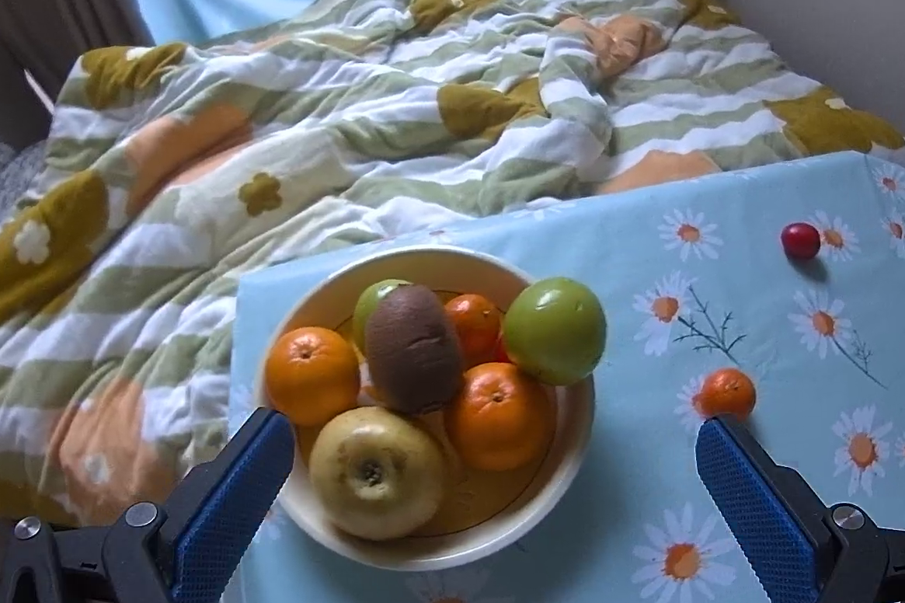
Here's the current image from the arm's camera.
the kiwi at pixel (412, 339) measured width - 4.6 cm.
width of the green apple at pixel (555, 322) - 5.1 cm.
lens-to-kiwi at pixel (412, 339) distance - 22.6 cm.
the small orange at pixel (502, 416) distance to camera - 22.9 cm.
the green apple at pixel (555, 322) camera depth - 22.3 cm.
